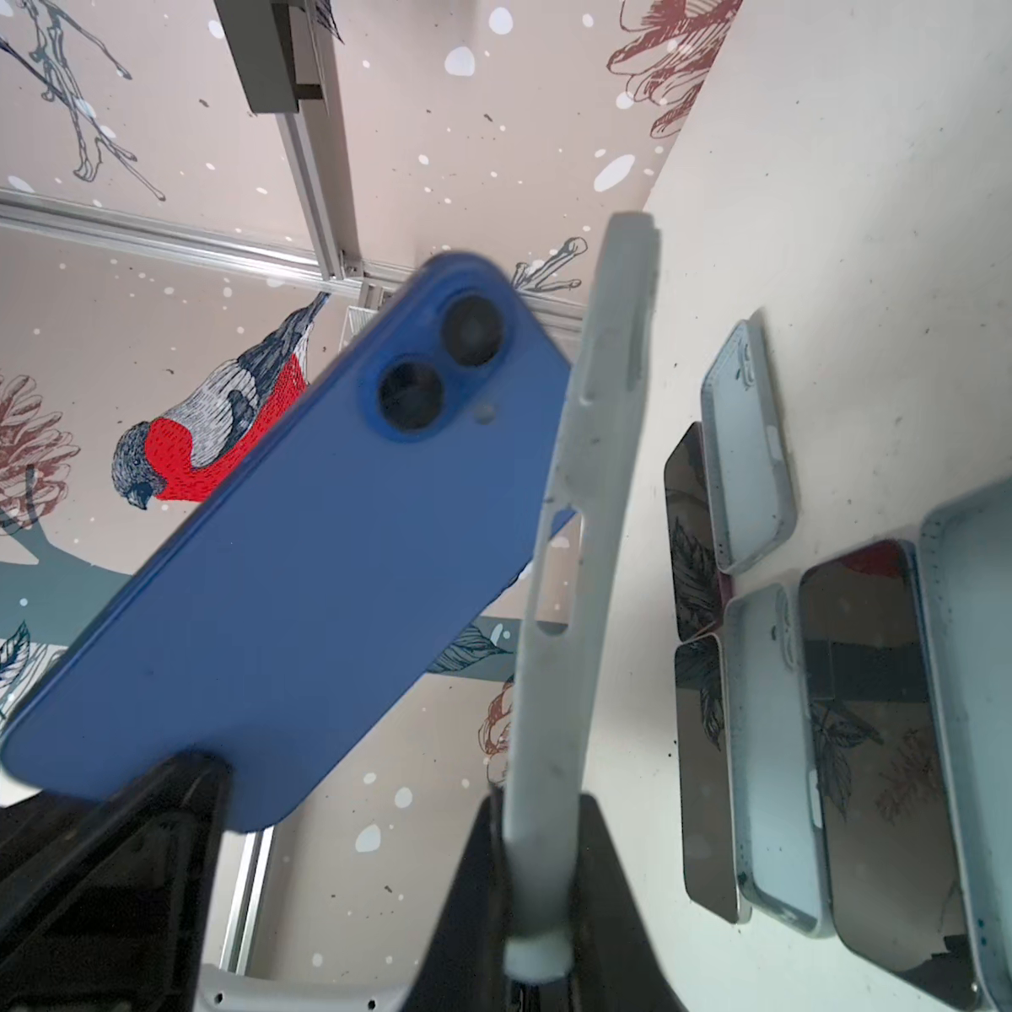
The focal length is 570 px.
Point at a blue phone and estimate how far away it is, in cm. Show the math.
Pixel: (302, 599)
Edge pixels: (138, 776), (547, 338)
Apparent size = √((547 − 138)² + (776 − 338)²) = 599 px
True size ≈ 13.5 cm
Depth = focal length × true size / apparent size = 570 × 13.5 / 599 = 12.8 cm
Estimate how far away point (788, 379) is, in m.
0.34
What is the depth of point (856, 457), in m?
0.27
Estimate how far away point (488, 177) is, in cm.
71.2
